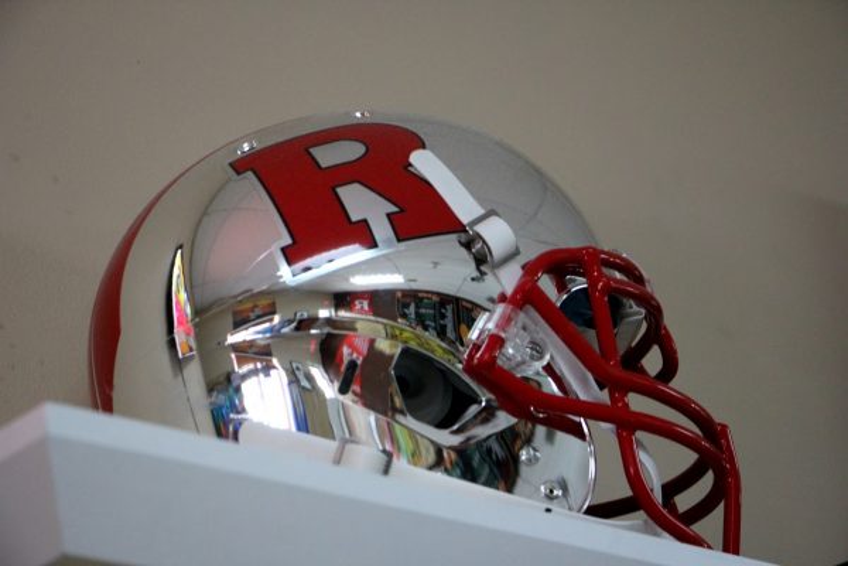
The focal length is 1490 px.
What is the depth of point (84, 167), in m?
1.08
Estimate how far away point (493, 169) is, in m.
0.89
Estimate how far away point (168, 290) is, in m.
0.83
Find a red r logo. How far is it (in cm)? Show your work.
Pixel: (346, 191)
Opposite edges: (231, 166), (445, 203)
Apparent size = sqrt((445 - 231)^2 + (203 - 166)^2) = 217 px
True size: about 12.4 cm
Depth = focal length * true size / apparent size = 1490 * 12.4 / 217 = 85.1 cm
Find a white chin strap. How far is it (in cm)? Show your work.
Pixel: (509, 278)
Opposite edges: (424, 150), (659, 498)
Apparent size = sqrt((659 - 424)^2 + (498 - 150)^2) = 420 px
True size: about 23.9 cm
Depth = focal length * true size / apparent size = 1490 * 23.9 / 420 = 84.8 cm
